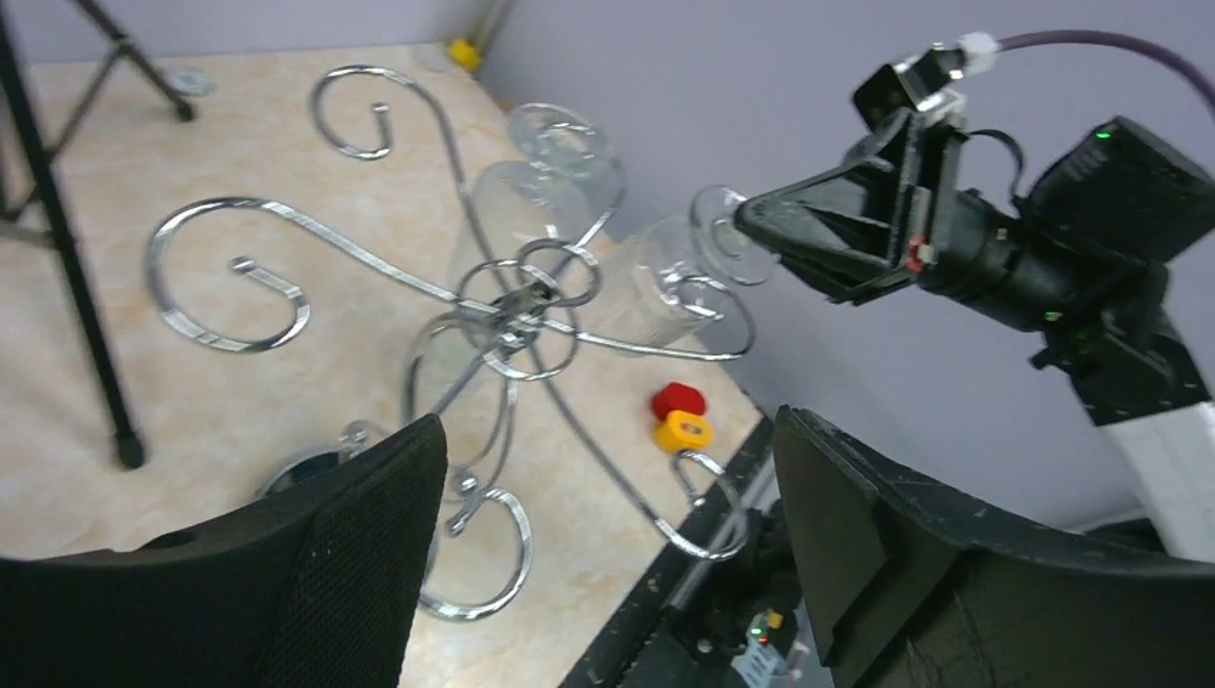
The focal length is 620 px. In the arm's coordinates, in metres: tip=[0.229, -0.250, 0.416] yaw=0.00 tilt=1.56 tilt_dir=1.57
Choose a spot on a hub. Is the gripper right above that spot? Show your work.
Hub: at (509, 297)
Where the gripper would land: below the picture
Offset right in the picture: about -0.008 m
Offset up in the picture: about 0.100 m
Picture right, in the arm's axes = (cos(yaw), sin(yaw)) = (cos(0.00), sin(0.00)) = (1.000, 0.000)
Picture up, in the arm's axes = (-sin(yaw), cos(yaw)) = (0.000, 1.000)
Move = offset right * picture right + offset up * picture up = -0.008 * (1.000, 0.000) + 0.100 * (0.000, 1.000) = (-0.008, 0.100) m
Target = tip + move = (0.229, -0.250) + (-0.008, 0.100) = (0.221, -0.150) m
Length of the move = sqrt((-0.008)^2 + 0.100^2) = 0.100 m
Lined up (within 0.02 m)? 0.100 >= 0.02, so no
